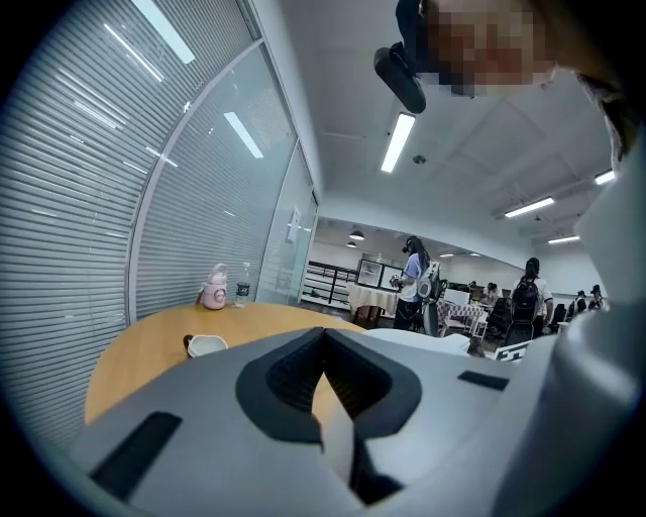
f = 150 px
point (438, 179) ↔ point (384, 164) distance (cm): 204
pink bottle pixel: (214, 289)
